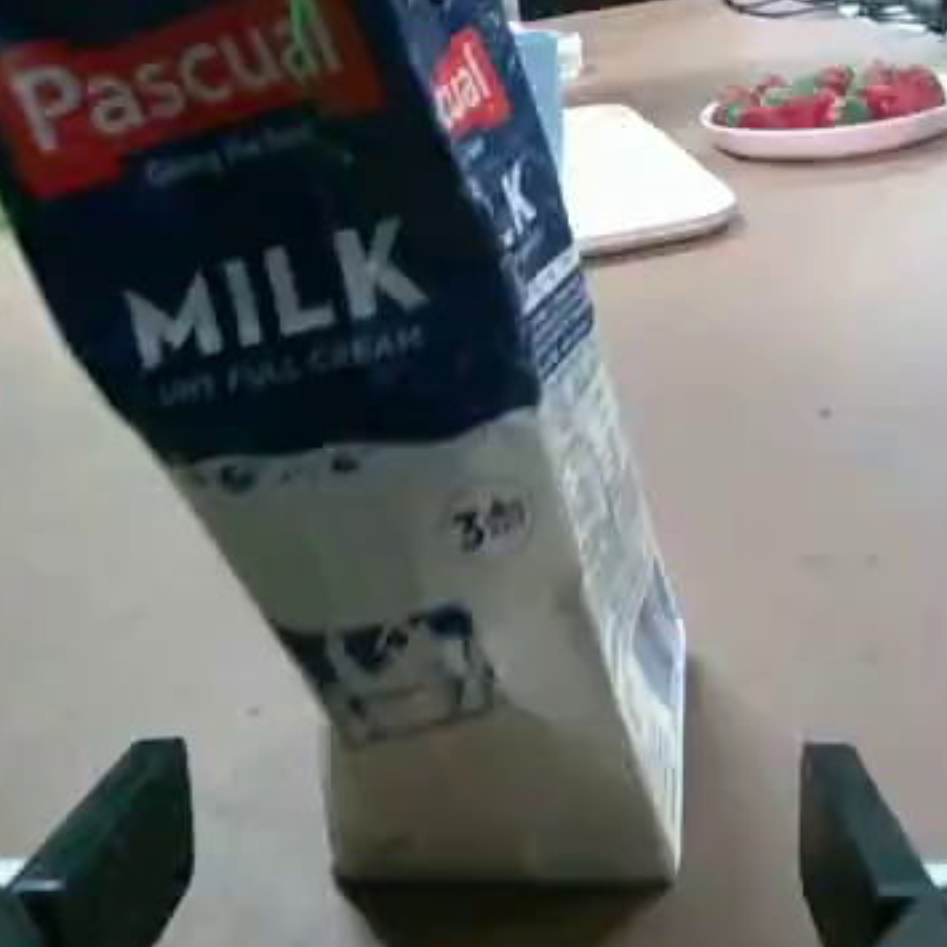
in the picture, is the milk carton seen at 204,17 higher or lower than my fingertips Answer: The milk carton seen at 204,17 is higher in the picture.
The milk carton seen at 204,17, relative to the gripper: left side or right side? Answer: The answer is left.
